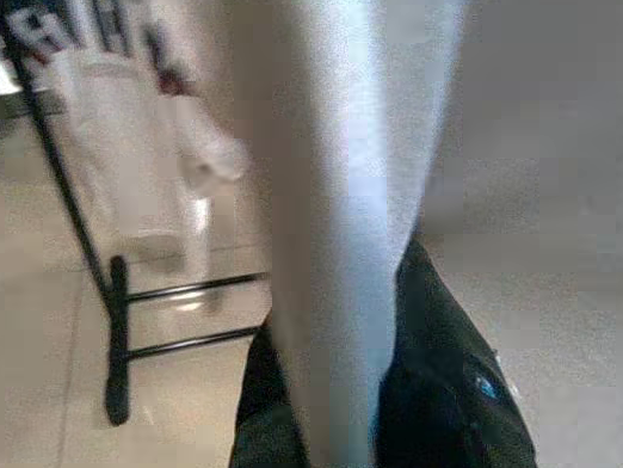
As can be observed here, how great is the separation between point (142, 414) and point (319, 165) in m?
0.886

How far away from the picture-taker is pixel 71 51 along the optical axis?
1.925 ft

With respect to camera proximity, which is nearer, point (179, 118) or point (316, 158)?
point (316, 158)

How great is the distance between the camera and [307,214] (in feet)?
0.239

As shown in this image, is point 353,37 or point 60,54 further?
point 60,54

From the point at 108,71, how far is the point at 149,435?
586 mm

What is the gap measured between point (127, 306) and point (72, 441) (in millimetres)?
267

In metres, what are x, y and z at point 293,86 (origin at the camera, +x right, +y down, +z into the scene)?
(-0.003, -0.022, 0.071)

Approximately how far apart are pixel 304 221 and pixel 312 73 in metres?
0.022

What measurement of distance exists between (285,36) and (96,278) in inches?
33.71

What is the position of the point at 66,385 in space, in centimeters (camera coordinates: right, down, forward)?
(-43.2, 26.6, 86.6)

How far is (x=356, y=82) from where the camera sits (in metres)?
0.072

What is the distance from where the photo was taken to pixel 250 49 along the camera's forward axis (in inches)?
2.97

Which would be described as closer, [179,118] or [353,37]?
[353,37]

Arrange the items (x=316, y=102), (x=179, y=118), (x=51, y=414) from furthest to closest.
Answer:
(x=51, y=414), (x=179, y=118), (x=316, y=102)

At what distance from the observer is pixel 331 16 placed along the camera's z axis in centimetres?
7.2

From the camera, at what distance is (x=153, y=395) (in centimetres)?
86.9

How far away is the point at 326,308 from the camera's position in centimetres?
7.4

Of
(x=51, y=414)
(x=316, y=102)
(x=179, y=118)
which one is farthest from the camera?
(x=51, y=414)

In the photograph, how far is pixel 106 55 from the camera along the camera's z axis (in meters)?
0.570

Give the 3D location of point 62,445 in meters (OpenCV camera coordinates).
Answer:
(-0.407, 0.346, 0.808)

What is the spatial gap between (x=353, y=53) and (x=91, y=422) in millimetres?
915

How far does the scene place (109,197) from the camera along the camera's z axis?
722mm
